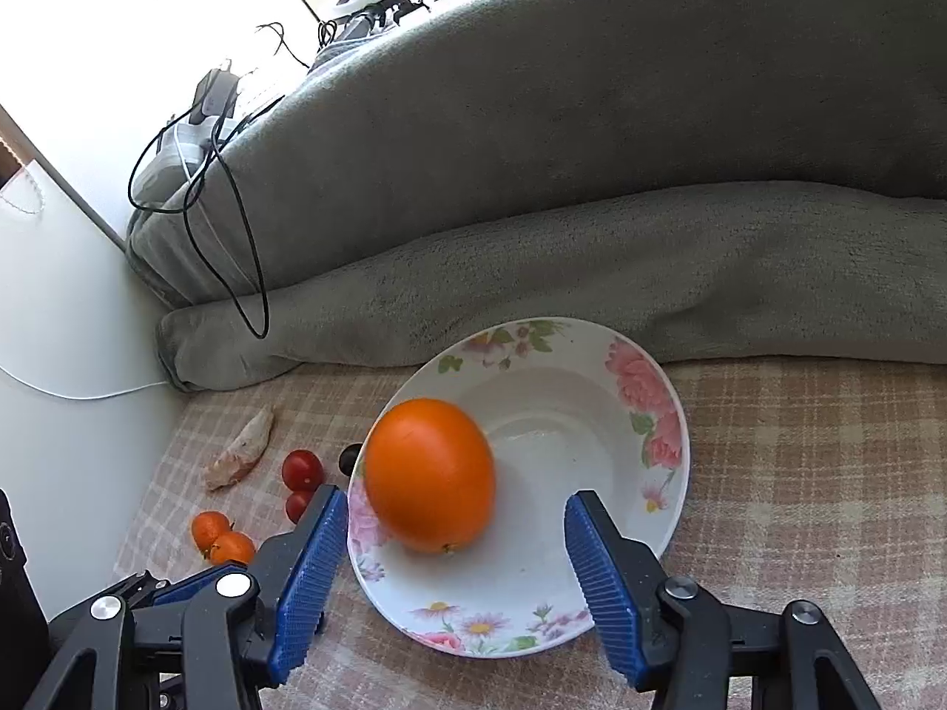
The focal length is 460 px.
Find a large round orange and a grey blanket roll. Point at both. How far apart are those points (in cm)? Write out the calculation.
Large round orange: pixel (426, 456), depth ≈ 19.8 cm
Grey blanket roll: pixel (471, 119), depth ≈ 21.1 cm
Offset in the image plane ≈ 17.1 cm
Depth offset = 21.1 - 19.8 = 1.3 cm
Total distance = √(offset in the image plane² + depth offset²) = √(17.1² + 1.3²) = 17.1 cm
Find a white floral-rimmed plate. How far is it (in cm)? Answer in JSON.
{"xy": [574, 410], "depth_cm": 23.2}
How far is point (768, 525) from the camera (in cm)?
15.7
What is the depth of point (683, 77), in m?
0.149
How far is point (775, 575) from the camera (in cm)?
14.3
